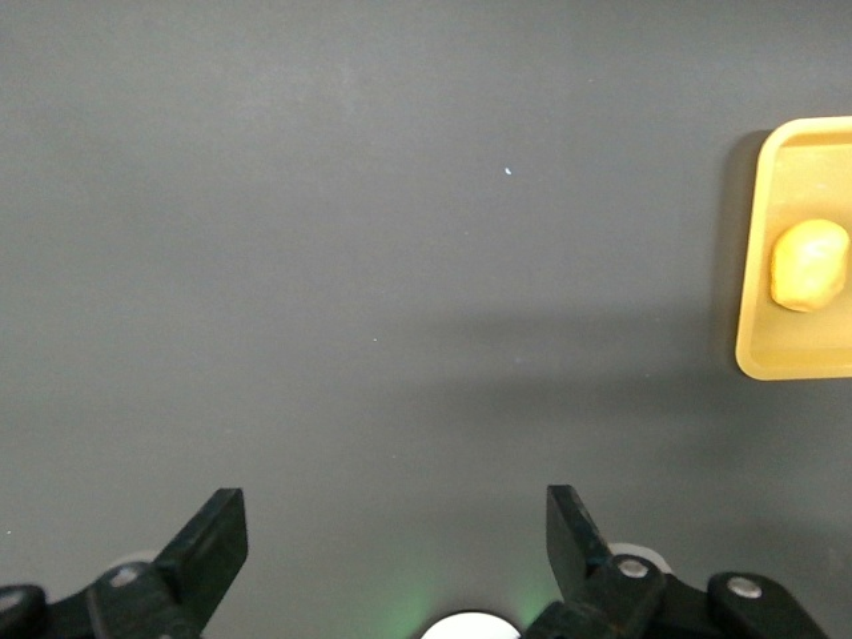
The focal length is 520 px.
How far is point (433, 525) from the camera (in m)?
0.639
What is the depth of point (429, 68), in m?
0.500
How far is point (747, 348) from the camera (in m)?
0.553
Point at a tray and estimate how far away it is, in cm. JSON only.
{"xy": [766, 361], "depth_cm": 56.4}
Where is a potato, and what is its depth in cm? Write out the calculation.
Location: (808, 264)
Edges: (810, 220), (810, 312)
Apparent size = 312 - 220 = 92 px
Actual size ≈ 9.3 cm
Distance from the camera = focal length × actual size / apparent size = 520 × 9.3 / 92 = 52.6 cm
